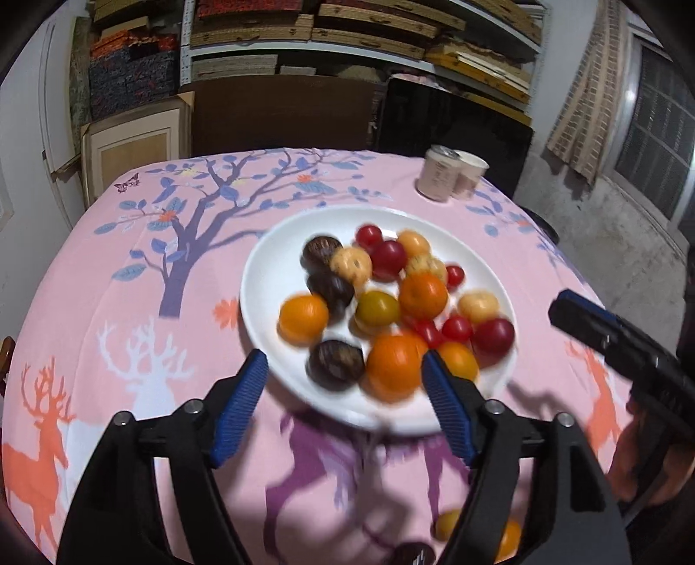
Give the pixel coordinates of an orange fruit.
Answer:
(508, 534)

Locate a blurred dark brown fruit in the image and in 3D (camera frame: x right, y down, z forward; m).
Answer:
(329, 288), at (-0.010, 0.002, 0.196)

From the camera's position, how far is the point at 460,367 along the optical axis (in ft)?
0.549

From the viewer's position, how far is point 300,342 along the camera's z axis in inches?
7.61

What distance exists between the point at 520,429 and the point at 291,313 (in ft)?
0.521

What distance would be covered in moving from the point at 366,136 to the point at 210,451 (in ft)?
4.392

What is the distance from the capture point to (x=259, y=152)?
47.8 cm

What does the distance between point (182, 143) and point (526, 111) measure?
6.376ft

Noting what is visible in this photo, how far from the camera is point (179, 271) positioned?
0.242 metres

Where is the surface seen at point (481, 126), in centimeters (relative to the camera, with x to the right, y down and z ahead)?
(73.1, -85.0, 109.4)

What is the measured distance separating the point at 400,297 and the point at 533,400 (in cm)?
17.3

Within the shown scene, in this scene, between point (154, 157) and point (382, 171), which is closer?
point (382, 171)

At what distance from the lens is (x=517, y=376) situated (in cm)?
21.2

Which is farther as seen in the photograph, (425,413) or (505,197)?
(505,197)

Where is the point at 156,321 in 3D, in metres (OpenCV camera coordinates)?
(-0.169, 0.032, 0.198)

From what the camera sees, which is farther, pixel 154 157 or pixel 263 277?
pixel 154 157

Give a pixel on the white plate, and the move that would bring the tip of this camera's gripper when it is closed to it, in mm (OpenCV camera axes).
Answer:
(269, 278), offset (-64, -42, 98)

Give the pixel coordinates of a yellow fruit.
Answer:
(447, 524)

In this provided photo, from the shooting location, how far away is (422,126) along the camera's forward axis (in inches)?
42.03

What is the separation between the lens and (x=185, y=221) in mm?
299

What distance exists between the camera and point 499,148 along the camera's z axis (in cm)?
120.2
